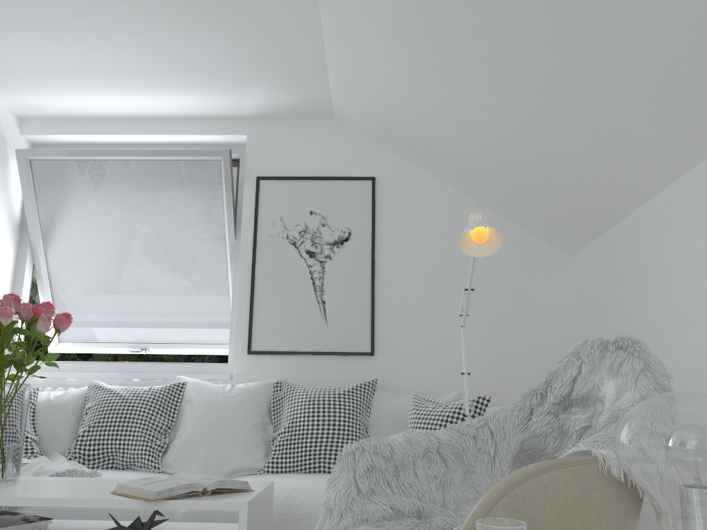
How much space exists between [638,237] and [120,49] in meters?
2.62

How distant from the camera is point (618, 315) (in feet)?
9.44

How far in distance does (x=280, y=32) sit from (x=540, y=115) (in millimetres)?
1287

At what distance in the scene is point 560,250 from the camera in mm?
3571

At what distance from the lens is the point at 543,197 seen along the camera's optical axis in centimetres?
310

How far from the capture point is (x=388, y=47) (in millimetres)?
2687

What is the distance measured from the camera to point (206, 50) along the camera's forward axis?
307 cm

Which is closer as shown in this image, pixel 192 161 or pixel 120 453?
pixel 120 453

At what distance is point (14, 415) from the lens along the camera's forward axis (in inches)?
75.3

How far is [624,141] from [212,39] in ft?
6.35

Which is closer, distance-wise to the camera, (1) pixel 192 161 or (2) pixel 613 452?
(2) pixel 613 452

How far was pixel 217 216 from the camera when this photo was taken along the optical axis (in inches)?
149

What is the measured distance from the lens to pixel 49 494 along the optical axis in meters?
1.71

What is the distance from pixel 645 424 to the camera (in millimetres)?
744

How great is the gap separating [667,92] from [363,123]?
6.27 ft

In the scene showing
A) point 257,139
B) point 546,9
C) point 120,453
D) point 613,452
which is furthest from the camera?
point 257,139

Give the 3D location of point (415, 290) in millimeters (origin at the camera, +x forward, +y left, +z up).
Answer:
(3544, -362, -150)

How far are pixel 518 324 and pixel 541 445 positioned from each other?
1.85m

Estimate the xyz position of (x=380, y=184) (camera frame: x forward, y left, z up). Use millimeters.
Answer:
(3694, -160, 485)

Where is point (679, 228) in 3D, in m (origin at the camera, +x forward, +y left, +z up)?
(2.32, -1.23, 0.14)

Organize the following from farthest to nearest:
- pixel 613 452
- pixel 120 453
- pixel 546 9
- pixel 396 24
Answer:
pixel 120 453, pixel 396 24, pixel 546 9, pixel 613 452

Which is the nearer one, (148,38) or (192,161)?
(148,38)

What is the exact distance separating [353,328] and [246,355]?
0.63 m
